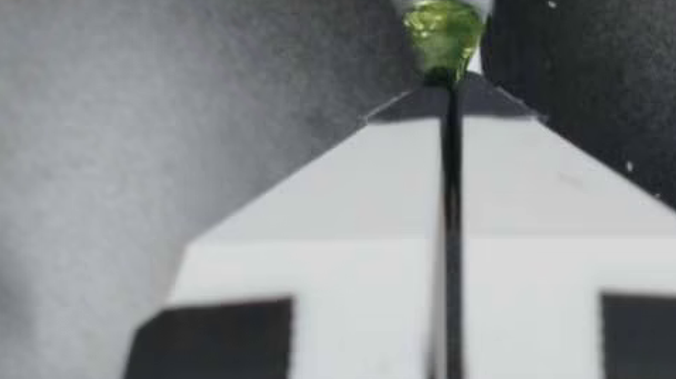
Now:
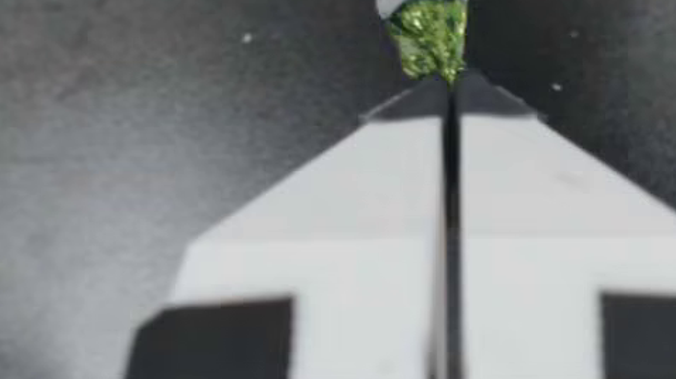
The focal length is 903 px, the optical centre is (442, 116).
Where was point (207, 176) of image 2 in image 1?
[177, 87]
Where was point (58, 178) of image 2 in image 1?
[17, 84]
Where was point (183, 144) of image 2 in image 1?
[151, 52]
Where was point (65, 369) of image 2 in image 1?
[32, 286]
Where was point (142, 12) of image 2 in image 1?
out of view
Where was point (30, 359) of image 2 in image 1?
out of view
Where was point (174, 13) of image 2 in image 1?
out of view
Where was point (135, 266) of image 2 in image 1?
[102, 181]
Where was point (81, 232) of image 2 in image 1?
[44, 143]
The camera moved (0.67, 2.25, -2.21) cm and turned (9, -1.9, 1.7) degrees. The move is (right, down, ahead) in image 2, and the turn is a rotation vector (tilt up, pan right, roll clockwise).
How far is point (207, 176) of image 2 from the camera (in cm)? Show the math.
In image 1: (177, 87)
Lens distortion: small
Corrected for the turn = (177, 87) rotated by (-9, 1.9, -1.7) degrees = (209, 237)
Disparity in y = 237 - 176 = 61 px
Pixels from centre = 237 - 116 = 121 px
Depth = (focal length * move down - pixels from centre * move ahead) / disparity = (903 * 2.25 - 121 * (-2.21)) / 61 = (2031.75 - (-267.41)) / 61 = 2299.16 / 61 = 37.7 cm
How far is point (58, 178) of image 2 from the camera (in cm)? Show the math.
In image 1: (17, 84)
Lens distortion: small
Corrected for the turn = (17, 84) rotated by (-9, 1.9, -1.7) degrees = (51, 238)
Disparity in y = 238 - 178 = 60 px
Pixels from centre = 238 - 116 = 122 px
Depth = (focal length * move down - pixels from centre * move ahead) / disparity = (903 * 2.25 - 122 * (-2.21)) / 60 = (2031.75 - (-269.62)) / 60 = 2301.37 / 60 = 38.4 cm
